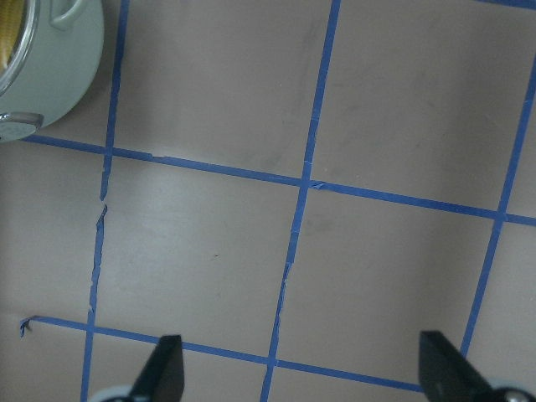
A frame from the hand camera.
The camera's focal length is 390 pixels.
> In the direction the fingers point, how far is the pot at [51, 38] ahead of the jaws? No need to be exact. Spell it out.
Twenty centimetres.
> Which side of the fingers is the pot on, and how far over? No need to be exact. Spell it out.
Left twenty-one centimetres.
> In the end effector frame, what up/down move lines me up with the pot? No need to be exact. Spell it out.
Up eighteen centimetres.
